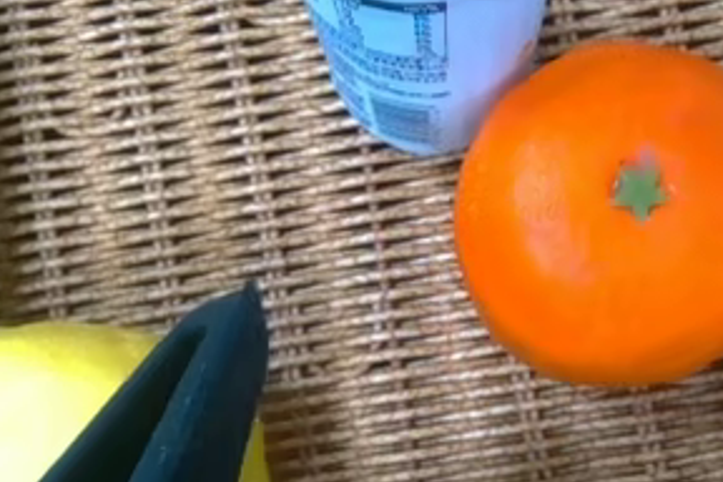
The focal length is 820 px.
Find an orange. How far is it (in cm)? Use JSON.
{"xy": [631, 184], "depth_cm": 16.1}
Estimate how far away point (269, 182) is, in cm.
21.6
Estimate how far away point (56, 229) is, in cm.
21.5
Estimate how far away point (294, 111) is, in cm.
21.8
